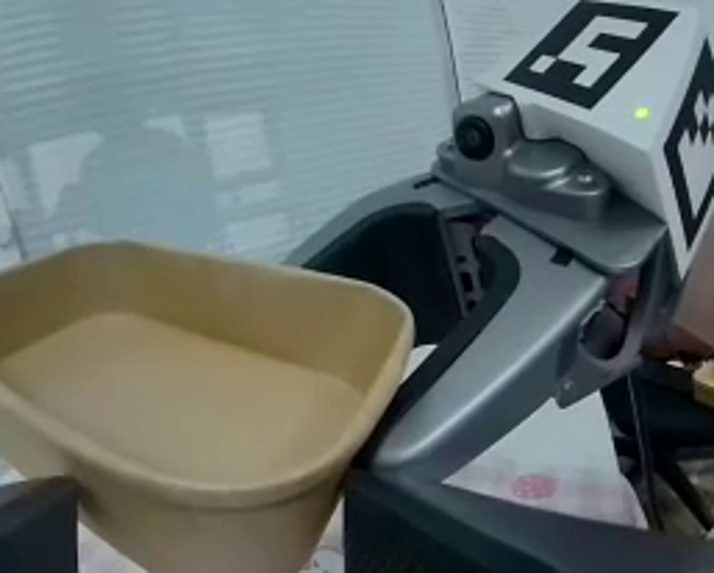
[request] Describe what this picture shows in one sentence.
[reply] An empty tan, rounded rectangular container sits between dark gripper fingers, with a grey gripper-like device carrying a small camera and a white box with black-and-white square markers beside it.
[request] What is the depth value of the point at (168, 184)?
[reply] 680 mm
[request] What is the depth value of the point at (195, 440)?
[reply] 122 mm
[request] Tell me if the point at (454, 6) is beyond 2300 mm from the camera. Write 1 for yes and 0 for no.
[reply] 0
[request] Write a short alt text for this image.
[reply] An empty tan tub next to a grey mechanical gripper with a camera and printed markers.
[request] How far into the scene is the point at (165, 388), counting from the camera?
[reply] 141 mm
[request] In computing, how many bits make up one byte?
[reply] Eight bits
